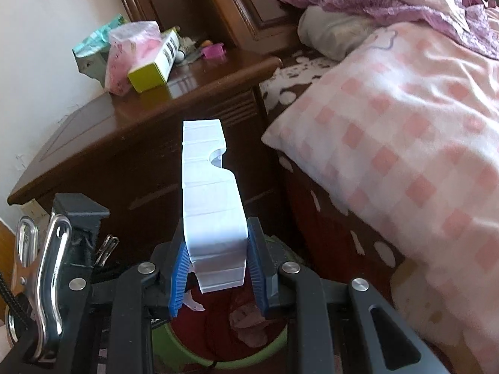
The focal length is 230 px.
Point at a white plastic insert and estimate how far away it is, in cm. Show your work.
Position in the image: (215, 225)
Edge pixels: (183, 209), (240, 198)
Size in the image = √((240 - 183)² + (209 - 198)²) = 58 px
True size ≈ 2.9 cm
Depth = focal length × true size / size in the image = 230 × 2.9 / 58 = 11.5 cm
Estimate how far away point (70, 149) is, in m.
0.268
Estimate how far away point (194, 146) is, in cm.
15.4
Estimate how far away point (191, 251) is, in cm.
10.4
